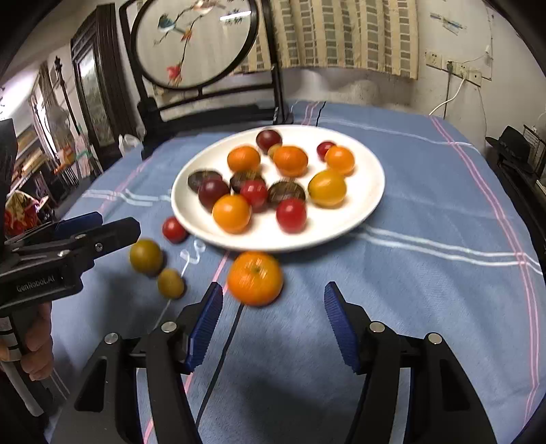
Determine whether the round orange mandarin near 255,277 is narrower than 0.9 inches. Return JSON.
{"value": false}

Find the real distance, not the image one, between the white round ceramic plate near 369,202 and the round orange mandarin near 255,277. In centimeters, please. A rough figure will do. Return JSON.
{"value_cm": 13}

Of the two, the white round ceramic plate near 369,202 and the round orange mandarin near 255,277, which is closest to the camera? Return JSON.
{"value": "round orange mandarin"}

